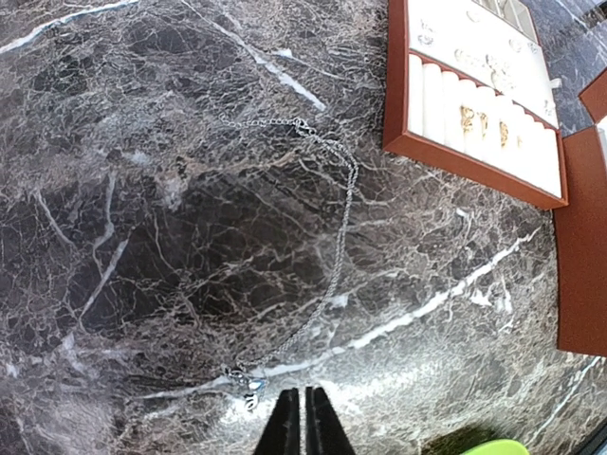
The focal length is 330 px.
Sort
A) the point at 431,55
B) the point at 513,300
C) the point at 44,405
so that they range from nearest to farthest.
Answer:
the point at 44,405 < the point at 431,55 < the point at 513,300

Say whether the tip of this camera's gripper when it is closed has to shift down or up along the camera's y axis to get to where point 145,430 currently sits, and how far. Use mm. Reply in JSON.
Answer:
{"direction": "down", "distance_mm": 46}

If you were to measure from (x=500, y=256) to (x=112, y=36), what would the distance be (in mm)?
278

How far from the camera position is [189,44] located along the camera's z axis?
0.511ft

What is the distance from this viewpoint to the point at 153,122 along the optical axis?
5.78 inches

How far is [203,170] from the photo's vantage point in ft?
0.49

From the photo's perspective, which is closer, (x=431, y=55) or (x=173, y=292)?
(x=173, y=292)

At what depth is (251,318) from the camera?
14.7 cm

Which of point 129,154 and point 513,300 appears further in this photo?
point 513,300

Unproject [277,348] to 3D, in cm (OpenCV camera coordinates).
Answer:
(-0.9, 5.7, 14.8)

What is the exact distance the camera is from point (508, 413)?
0.18 meters

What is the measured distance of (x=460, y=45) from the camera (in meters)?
0.17

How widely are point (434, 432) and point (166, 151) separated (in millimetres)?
222

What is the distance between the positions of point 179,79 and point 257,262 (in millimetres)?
104

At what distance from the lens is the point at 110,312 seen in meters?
0.13

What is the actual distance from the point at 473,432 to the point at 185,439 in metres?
0.18

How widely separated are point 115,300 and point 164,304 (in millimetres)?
24

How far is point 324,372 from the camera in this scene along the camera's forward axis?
0.498 ft

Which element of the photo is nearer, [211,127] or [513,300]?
[211,127]

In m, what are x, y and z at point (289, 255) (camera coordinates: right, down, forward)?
(-0.003, 0.013, 0.155)

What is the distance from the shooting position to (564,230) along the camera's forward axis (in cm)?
19.5

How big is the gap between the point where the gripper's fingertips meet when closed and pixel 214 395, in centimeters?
6.7

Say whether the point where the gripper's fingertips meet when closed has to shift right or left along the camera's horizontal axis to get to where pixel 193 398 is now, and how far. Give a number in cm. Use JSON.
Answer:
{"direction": "left", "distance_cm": 5.1}

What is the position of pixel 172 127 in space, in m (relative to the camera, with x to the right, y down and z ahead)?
(-0.061, -0.050, 0.149)

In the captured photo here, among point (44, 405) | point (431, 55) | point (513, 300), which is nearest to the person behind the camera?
point (44, 405)

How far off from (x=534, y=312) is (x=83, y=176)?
0.30 m

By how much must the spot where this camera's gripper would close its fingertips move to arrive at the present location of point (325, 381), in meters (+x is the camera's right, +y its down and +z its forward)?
(0.013, 0.023, 0.059)
